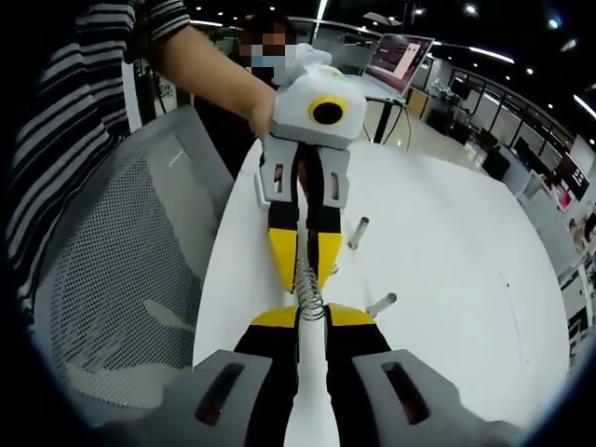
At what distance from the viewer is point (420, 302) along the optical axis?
22.9 cm

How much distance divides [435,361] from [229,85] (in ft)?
1.47

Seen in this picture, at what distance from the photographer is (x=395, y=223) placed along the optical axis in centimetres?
32.7

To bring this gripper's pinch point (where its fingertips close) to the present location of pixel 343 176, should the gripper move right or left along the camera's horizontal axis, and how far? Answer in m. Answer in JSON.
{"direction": "right", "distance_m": 0.030}

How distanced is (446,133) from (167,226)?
18.193 ft

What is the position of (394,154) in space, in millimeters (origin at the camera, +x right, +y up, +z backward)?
(265, 197, -524)

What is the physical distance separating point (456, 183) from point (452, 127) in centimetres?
490.4

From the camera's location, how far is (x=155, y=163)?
7.49 inches

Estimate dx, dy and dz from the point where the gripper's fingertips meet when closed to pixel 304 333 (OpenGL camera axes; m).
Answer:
(-0.006, -0.066, -0.070)

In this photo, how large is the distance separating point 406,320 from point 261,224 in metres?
0.25

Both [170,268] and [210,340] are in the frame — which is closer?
[210,340]

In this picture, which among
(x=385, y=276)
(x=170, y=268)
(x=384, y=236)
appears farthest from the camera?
(x=384, y=236)

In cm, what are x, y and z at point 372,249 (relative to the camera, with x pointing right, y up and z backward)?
(10.2, -4.4, -28.6)

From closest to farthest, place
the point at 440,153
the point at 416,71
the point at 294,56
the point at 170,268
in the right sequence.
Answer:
the point at 294,56, the point at 170,268, the point at 416,71, the point at 440,153

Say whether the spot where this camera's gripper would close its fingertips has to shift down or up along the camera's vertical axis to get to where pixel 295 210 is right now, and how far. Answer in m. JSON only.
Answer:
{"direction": "up", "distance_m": 0.069}

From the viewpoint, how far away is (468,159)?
3.08 meters

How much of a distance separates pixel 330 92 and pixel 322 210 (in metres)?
0.09

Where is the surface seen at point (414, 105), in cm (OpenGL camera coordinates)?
(269.8, 282.5, -372.7)

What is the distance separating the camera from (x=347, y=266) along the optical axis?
0.26 metres

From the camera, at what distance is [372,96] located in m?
0.45

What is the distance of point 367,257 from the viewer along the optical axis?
0.28 metres

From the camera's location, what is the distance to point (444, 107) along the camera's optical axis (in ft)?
10.95

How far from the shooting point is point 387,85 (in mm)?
496

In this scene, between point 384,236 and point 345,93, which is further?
point 384,236

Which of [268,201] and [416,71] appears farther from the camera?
[416,71]

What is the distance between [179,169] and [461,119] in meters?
5.56

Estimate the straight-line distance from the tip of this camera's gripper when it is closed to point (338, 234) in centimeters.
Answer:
6.4
